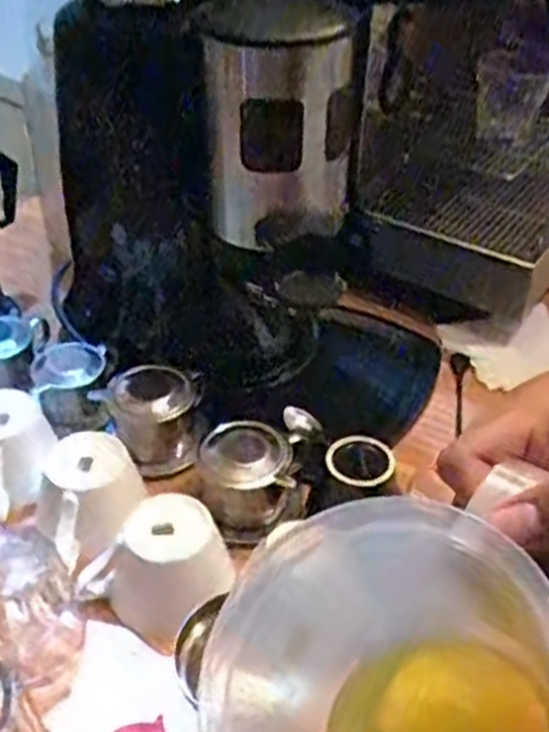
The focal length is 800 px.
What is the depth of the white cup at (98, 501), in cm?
60.8
